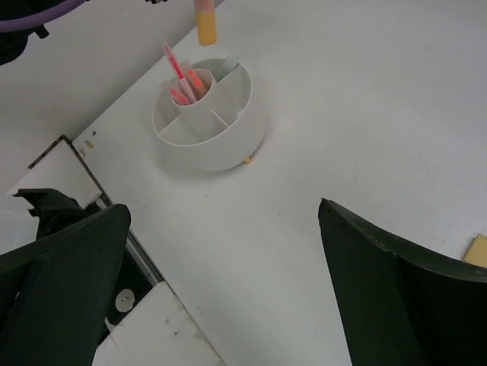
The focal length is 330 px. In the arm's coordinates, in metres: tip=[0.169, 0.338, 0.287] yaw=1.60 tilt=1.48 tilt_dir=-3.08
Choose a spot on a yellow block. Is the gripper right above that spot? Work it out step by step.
Yellow block: at (484, 250)
Spot straight below the gripper: (318, 313)
Gap right in the picture ≈ 0.167 m
Gap up in the picture ≈ 0.041 m
Picture right, in the arm's axes = (cos(yaw), sin(yaw)) = (cos(1.60), sin(1.60)) = (-0.029, 1.000)
Picture up, in the arm's axes = (-sin(yaw), cos(yaw)) = (-1.000, -0.029)
Move = gap right × picture right + gap up × picture up = 0.167 × (-0.029, 1.000) + 0.041 × (-1.000, -0.029) = (-0.046, 0.166) m
Target = tip + move = (0.169, 0.338) + (-0.046, 0.166) = (0.123, 0.504) m
Length of the move = √((-0.046)² + 0.166²) = 0.172 m
Lined up (within 0.02 m)? 0.172 ≥ 0.02, so no
